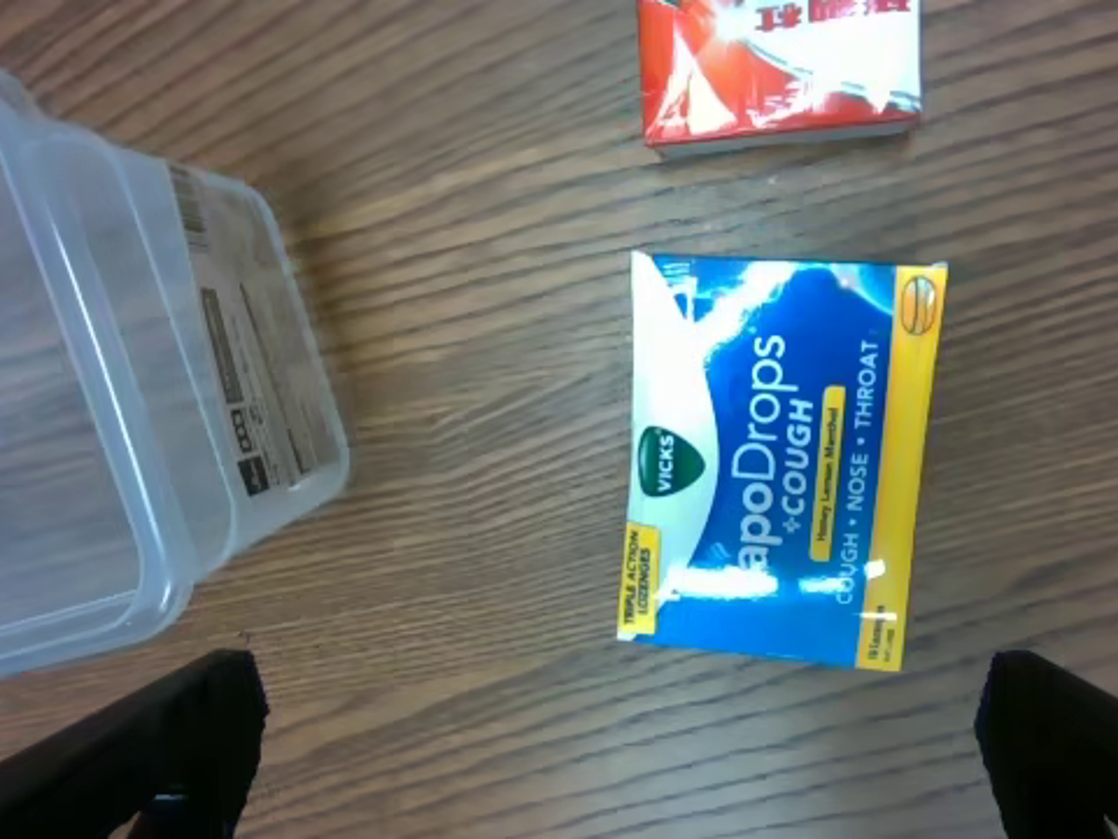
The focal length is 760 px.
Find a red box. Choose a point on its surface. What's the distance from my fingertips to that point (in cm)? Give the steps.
Where the fingertips would meet: at (608, 694), depth ≈ 9.5 cm
Red box: at (779, 68), depth ≈ 19.1 cm
Ahead = object depth - fingertip depth = 19.1 - 9.5 = 9.6 cm
Right of the fingertips ≈ 4.3 cm
Down from the fingertips ≈ -12.3 cm
Straight-line distance = sqrt(ahead^2 + right^2 + down^2) = sqrt(9.6^2 + 4.3^2 + (-12.3)^2) = 16.2 cm
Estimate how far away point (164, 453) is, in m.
0.170
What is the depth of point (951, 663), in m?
0.234
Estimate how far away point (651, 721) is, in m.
0.257
